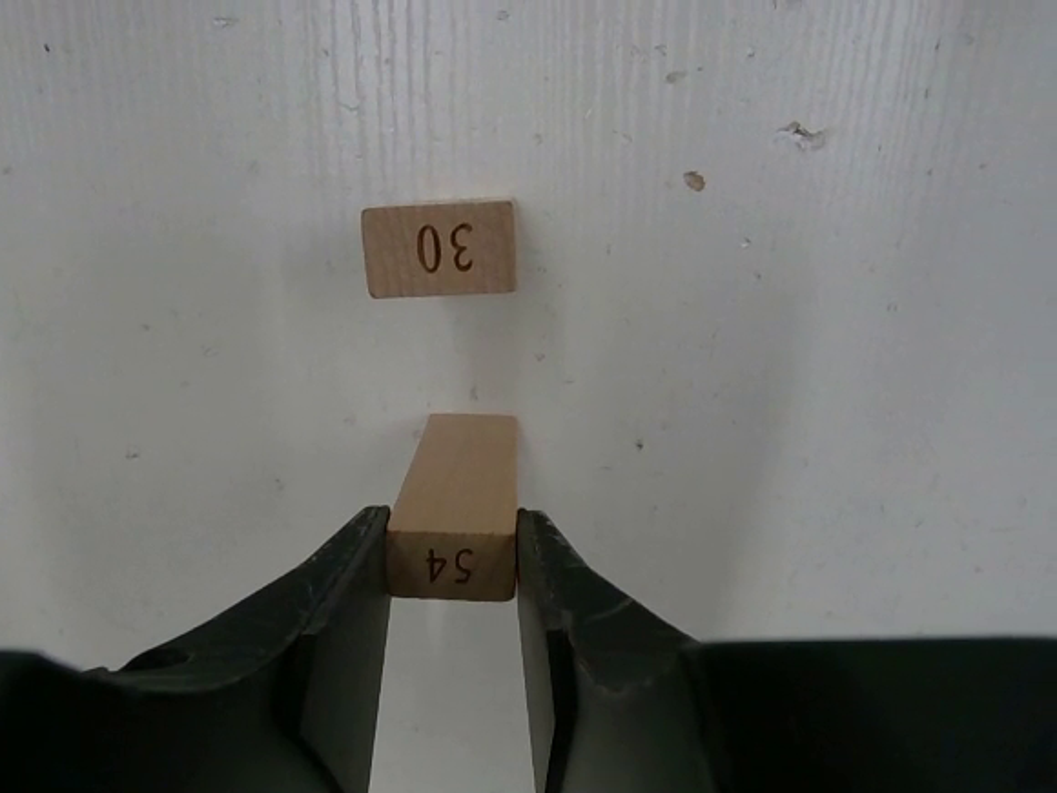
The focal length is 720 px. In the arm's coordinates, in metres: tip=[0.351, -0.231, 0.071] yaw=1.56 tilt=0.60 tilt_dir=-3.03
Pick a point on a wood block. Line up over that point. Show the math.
Wood block: at (451, 524)
Going straight down, the gripper lands at: (451, 525)
Offset right in the picture ≈ 0.001 m
Offset up in the picture ≈ 0.005 m
Picture right, in the arm's axes = (cos(yaw), sin(yaw)) = (cos(1.56), sin(1.56)) = (0.011, 1.000)
Picture up, in the arm's axes = (-sin(yaw), cos(yaw)) = (-1.000, 0.011)
Move = offset right · picture right + offset up · picture up = 0.001 · (0.011, 1.000) + 0.005 · (-1.000, 0.011) = (-0.005, 0.001) m
Target = tip + move = (0.351, -0.231) + (-0.005, 0.001) = (0.346, -0.230) m
Length of the move = √((-0.005)² + 0.001²) = 0.005 m
Lined up already (within 0.02 m)? 0.005 < 0.02, so yes
